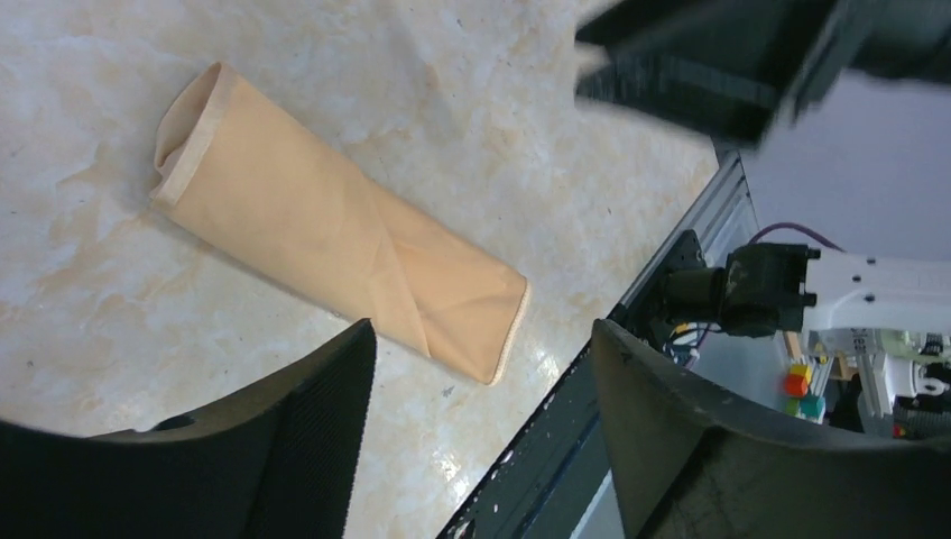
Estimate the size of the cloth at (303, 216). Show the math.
Physical span ~ 26.0 cm
Edges: (164, 117), (505, 360)
Span in pixels = sqrt((505 - 164)**2 + (360 - 117)**2) = 419 px
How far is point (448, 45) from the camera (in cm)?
36.5
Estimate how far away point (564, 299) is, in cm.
45.0
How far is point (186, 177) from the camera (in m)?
0.22
